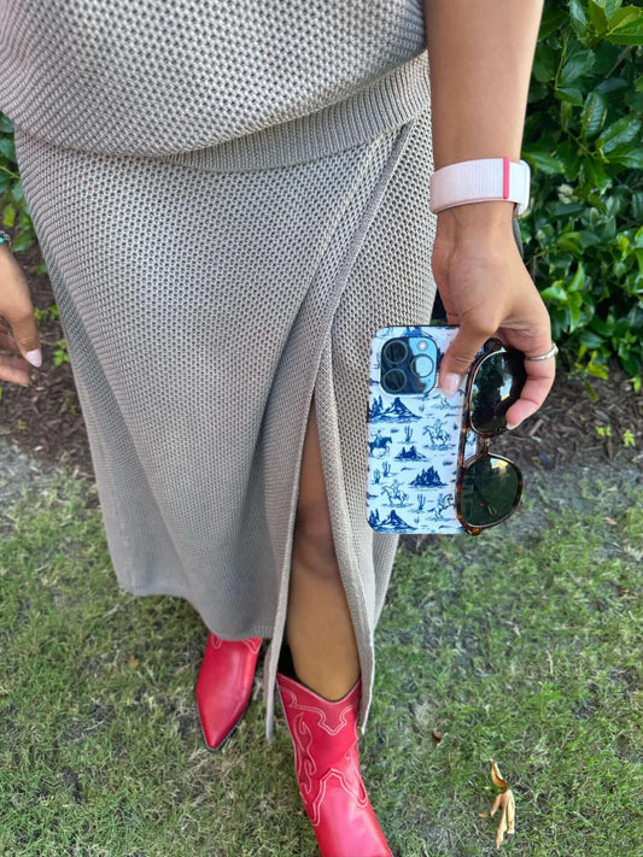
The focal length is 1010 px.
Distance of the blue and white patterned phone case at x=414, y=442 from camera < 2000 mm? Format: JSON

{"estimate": true}

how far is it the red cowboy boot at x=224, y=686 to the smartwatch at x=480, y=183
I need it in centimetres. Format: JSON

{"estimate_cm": 67.5}

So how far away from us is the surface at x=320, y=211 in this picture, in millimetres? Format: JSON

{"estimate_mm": 738}

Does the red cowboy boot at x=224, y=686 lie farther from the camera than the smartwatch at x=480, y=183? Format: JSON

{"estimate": true}

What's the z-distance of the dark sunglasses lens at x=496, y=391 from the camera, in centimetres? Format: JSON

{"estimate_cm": 73.5}

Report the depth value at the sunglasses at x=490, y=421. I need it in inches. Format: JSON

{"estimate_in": 29.4}

